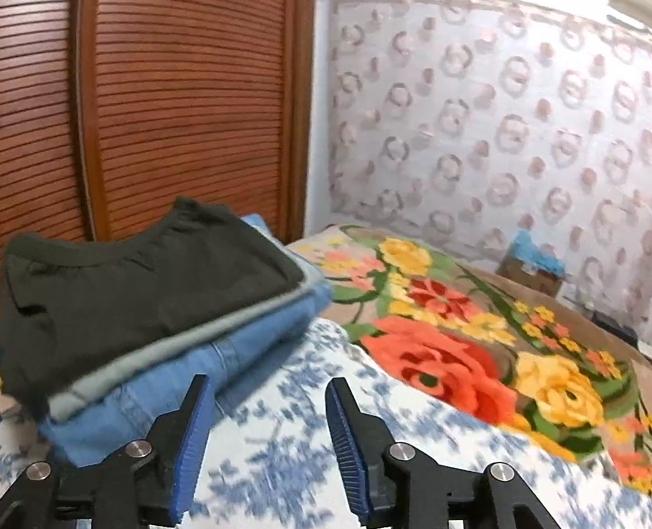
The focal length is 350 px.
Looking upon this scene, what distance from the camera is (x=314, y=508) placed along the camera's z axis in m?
0.20

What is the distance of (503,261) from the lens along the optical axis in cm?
176.1

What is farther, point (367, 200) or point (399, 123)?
point (367, 200)

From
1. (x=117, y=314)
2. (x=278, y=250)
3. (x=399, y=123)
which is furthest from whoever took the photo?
(x=399, y=123)

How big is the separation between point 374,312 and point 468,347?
0.28 m

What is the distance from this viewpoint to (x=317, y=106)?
205.2cm

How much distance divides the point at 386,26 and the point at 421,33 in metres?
0.21

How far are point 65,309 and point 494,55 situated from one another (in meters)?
2.01

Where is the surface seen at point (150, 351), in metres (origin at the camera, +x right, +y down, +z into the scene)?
(-0.106, 0.052, 0.186)

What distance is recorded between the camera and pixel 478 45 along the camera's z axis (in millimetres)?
1438

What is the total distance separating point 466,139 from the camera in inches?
66.35

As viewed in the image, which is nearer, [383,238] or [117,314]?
[117,314]

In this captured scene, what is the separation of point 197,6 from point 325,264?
0.86 metres

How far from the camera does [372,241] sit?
130.2 cm

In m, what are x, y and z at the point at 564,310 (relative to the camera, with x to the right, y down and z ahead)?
(0.915, 0.143, 1.068)

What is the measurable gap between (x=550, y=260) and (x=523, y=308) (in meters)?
0.76

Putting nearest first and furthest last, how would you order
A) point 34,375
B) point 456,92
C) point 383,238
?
point 34,375 < point 383,238 < point 456,92

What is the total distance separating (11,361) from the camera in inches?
5.30

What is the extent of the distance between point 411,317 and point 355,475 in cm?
89.3

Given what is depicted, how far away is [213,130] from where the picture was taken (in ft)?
2.87

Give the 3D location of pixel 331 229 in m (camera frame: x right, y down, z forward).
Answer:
(0.025, -0.140, 1.374)

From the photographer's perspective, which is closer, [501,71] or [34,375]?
[34,375]

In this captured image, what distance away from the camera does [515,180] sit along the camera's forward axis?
1618mm
